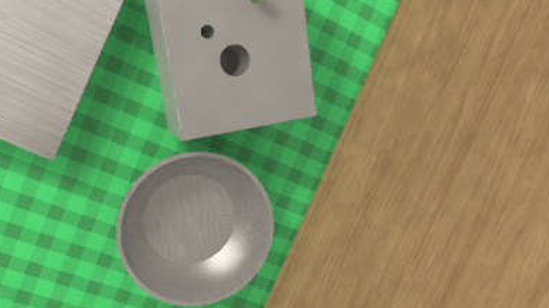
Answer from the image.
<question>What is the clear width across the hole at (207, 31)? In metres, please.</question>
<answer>0.007</answer>
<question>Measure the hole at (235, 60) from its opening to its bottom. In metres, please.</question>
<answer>0.024</answer>
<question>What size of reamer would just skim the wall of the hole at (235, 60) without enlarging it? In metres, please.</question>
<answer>0.017</answer>
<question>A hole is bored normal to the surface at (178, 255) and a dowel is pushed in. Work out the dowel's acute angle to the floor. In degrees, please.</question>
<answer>89</answer>
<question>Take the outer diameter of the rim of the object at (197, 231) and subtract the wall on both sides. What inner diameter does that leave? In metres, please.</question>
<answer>0.093</answer>
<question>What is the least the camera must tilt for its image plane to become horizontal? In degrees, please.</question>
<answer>20</answer>
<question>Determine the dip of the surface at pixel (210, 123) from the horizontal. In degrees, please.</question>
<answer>0</answer>
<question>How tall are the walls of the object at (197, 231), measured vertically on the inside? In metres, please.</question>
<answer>0.027</answer>
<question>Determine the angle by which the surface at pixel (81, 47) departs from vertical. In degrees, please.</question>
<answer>90</answer>
